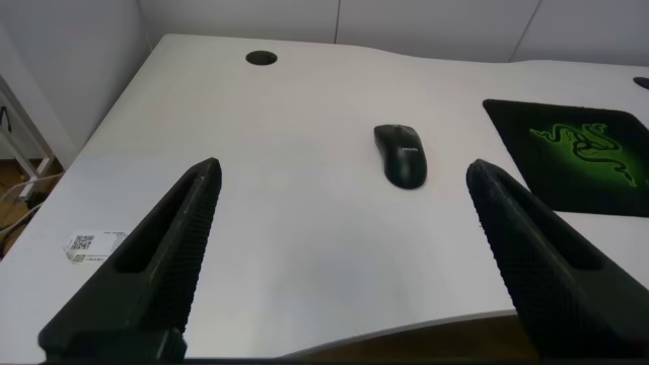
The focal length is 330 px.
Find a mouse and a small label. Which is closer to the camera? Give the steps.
Mouse: at (402, 153), depth: about 41.1 cm
Small label: at (90, 244), depth: about 32.2 cm
Compare the depths: 32.2 < 41.1
Closer to the camera: small label
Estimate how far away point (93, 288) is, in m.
0.070
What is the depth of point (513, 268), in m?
0.091
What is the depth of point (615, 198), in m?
0.432
